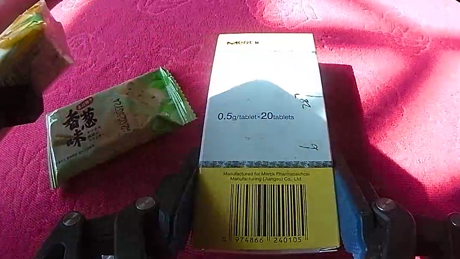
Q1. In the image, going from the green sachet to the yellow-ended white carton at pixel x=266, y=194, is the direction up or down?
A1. Down

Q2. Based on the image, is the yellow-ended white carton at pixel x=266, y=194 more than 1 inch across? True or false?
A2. True

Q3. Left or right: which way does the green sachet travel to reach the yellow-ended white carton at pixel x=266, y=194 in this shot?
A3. Right

